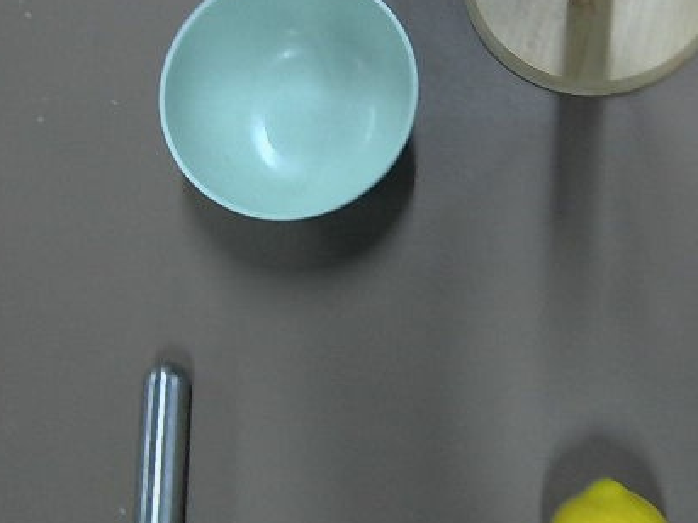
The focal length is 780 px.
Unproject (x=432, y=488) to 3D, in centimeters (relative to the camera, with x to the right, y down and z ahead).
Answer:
(4.5, 12.1, 42.5)

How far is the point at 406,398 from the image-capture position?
0.43 metres

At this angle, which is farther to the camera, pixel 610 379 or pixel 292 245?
pixel 292 245

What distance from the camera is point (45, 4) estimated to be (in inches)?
19.39

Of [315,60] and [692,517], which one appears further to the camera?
[315,60]

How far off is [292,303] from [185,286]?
6.3 cm

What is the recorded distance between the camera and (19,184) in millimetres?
484

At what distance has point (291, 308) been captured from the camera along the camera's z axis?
44.8cm

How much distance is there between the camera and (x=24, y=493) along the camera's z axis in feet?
1.52

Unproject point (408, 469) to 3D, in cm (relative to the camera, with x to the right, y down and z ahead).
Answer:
(3.2, 11.2, 42.8)

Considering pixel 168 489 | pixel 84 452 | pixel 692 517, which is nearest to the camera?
pixel 692 517

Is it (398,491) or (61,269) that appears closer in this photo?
(398,491)

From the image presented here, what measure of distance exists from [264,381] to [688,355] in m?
0.23

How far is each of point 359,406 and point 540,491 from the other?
10.7 cm

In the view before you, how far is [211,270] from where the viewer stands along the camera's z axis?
1.501 ft

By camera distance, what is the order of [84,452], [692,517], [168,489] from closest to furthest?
1. [692,517]
2. [168,489]
3. [84,452]

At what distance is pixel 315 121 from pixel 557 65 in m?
0.14

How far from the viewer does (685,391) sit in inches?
16.00

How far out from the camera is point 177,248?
0.46m

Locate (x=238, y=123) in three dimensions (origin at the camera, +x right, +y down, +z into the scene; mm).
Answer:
(-62, -78, 447)

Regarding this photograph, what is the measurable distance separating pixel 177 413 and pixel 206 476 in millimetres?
40

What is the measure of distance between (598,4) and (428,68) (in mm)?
101

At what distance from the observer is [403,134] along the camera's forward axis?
1.277 feet
